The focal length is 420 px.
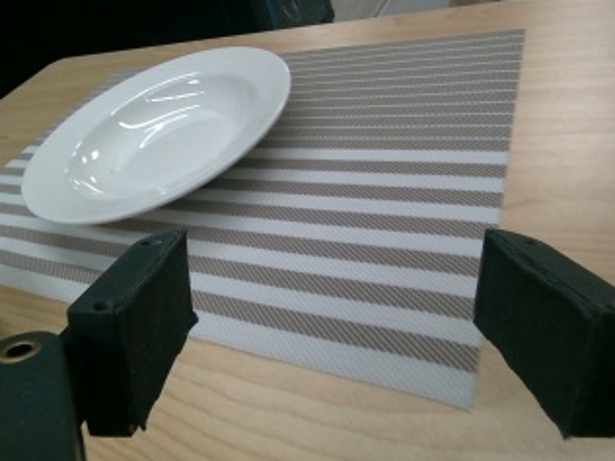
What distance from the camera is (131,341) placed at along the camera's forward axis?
0.223ft

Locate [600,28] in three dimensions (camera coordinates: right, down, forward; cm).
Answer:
(20.3, -14.1, 29.5)

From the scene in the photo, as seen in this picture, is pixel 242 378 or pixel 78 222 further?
pixel 78 222

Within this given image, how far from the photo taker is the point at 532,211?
0.210 m

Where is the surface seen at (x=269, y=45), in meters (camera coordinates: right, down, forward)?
(-0.040, -0.195, 0.444)

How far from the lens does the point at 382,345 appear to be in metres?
0.185

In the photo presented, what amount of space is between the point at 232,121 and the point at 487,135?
0.608 feet

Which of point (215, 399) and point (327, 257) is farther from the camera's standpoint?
point (327, 257)

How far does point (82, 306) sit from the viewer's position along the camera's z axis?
65mm

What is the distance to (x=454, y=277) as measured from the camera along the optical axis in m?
0.197

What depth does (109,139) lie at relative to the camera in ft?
1.161

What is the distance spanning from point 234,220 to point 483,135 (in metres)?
0.161

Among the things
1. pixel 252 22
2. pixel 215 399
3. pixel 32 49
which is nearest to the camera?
pixel 215 399

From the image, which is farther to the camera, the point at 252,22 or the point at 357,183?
the point at 252,22

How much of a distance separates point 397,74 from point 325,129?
0.257 ft

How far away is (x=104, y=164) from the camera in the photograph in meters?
0.342

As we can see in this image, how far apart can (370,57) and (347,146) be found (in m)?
0.124

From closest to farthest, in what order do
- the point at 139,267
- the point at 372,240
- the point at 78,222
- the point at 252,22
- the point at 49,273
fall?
the point at 139,267 < the point at 372,240 < the point at 78,222 < the point at 49,273 < the point at 252,22

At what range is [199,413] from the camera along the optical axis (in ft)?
0.613

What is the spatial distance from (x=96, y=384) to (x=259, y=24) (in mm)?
1557

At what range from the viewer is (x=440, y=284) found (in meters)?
0.197

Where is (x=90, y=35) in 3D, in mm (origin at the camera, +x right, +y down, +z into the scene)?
(-701, -629, 1341)
